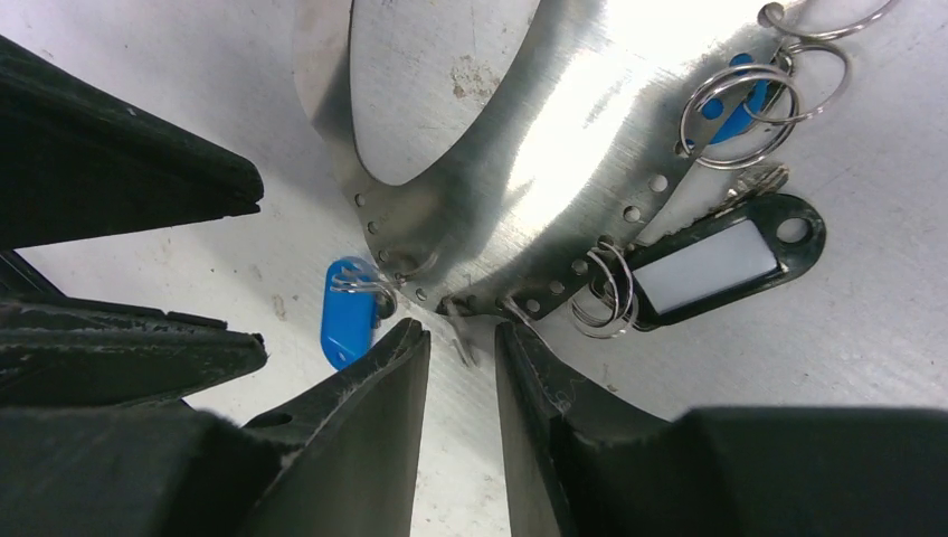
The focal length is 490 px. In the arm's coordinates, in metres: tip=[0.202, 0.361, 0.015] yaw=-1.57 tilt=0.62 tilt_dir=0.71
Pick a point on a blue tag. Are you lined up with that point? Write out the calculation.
Blue tag: pixel (347, 308)
Spot straight below the gripper: (470, 316)
Offset right in the image ≈ -0.047 m
Offset up in the image ≈ -0.006 m
Image right, in the arm's axes = (cos(yaw), sin(yaw)) = (cos(-1.57), sin(-1.57)) = (0.001, -1.000)
Image up, in the arm's axes = (-sin(yaw), cos(yaw)) = (1.000, 0.001)
Move = offset right × image right + offset up × image up = -0.047 × (0.001, -1.000) + (-0.006) × (1.000, 0.001) = (-0.006, 0.047) m
New position = tip + move = (0.202, 0.361) + (-0.006, 0.047) = (0.196, 0.408) m
Distance to move = √((-0.006)² + 0.047²) = 0.047 m
Lined up (within 0.02 m)? 0.047 ≥ 0.02, so no
